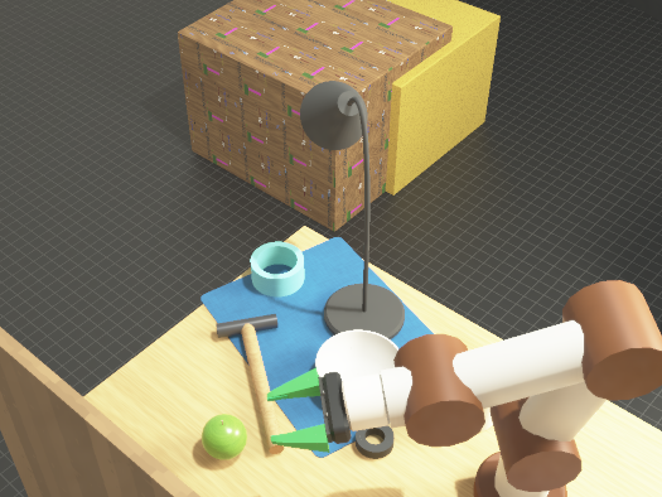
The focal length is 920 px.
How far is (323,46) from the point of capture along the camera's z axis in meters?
2.920

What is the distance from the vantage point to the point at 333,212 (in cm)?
296.5

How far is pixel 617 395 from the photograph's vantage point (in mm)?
1172

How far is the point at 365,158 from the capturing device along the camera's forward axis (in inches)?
57.39

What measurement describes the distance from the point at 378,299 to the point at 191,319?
1.142 ft

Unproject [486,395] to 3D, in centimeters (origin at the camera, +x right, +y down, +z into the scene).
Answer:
(19.6, 18.7, 118.7)

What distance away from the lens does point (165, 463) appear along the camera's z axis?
1459 mm

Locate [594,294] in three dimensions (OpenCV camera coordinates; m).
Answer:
(0.326, 0.058, 1.181)

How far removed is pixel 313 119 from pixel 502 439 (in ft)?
1.922

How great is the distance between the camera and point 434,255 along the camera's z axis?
2.946 meters

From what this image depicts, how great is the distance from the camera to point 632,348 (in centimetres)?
111.1

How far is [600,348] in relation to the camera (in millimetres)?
1130

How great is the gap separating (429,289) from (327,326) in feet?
3.976

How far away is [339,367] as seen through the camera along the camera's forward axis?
159.5 centimetres

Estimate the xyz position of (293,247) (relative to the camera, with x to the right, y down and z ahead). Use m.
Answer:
(-0.072, -0.001, 1.754)
